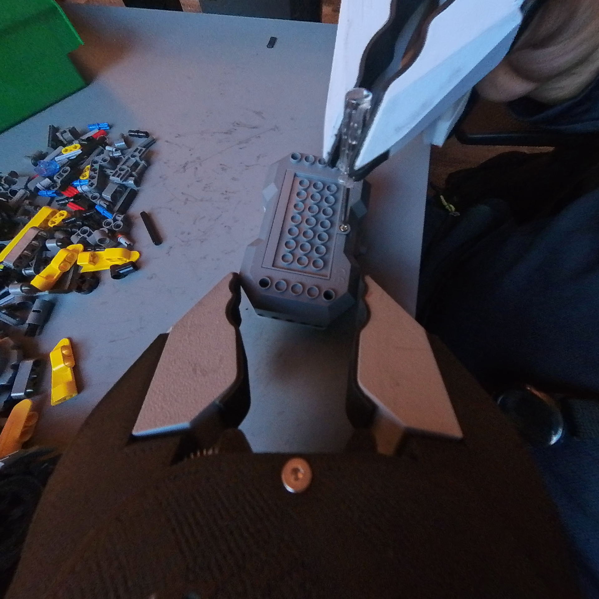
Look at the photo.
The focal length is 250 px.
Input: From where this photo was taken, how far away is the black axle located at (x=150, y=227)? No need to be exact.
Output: ~183 mm
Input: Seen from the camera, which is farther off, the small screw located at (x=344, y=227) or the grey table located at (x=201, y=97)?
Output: the grey table
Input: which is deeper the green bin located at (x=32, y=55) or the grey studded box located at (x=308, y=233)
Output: the green bin
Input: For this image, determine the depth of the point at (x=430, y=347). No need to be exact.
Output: ~85 mm
